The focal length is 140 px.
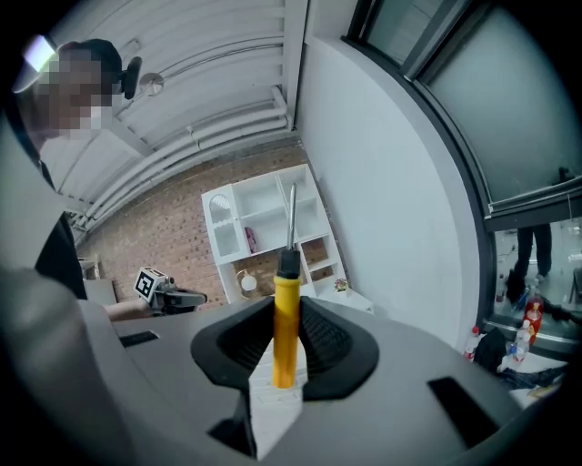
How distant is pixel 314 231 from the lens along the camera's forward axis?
1.38 metres

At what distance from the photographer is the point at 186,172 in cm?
147.5

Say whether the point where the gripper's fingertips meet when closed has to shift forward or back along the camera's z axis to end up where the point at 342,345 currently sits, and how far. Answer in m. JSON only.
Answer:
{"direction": "back", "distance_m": 0.051}

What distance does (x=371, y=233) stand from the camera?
0.87m

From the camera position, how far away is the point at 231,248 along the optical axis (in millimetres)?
1087

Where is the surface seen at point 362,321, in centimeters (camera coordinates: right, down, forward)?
(4.0, 5.2, 6.4)

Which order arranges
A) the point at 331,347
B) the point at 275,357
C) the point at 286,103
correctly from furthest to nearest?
1. the point at 286,103
2. the point at 275,357
3. the point at 331,347

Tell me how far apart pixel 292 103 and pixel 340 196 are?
49.08 inches

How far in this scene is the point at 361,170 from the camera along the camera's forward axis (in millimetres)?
781

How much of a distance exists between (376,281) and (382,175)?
0.77 m

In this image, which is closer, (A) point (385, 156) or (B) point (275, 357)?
(B) point (275, 357)

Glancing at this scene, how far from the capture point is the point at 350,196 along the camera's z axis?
100.1cm

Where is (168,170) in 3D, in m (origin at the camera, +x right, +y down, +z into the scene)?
(-1.559, -0.754, 1.310)

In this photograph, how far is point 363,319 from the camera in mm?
67

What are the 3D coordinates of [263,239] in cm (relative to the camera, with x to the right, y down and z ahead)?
(-28.1, 9.9, 135.0)

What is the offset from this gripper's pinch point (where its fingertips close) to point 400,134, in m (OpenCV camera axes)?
(0.480, -0.467, 0.318)

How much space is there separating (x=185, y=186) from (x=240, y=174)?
748 millimetres

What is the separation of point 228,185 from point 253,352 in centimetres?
128.8

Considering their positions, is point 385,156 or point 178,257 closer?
point 385,156

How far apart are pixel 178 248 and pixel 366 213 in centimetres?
193.6

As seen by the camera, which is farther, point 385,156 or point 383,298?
point 383,298

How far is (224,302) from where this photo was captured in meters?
1.30

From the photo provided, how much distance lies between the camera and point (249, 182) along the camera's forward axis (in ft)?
3.96

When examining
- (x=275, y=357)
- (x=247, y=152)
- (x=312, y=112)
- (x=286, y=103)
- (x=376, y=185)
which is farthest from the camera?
(x=247, y=152)

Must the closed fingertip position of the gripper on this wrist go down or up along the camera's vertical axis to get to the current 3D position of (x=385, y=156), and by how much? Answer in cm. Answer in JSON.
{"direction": "up", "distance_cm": 42.7}

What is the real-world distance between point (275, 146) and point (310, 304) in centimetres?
188.4

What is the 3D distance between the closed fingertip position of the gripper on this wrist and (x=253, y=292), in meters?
1.44
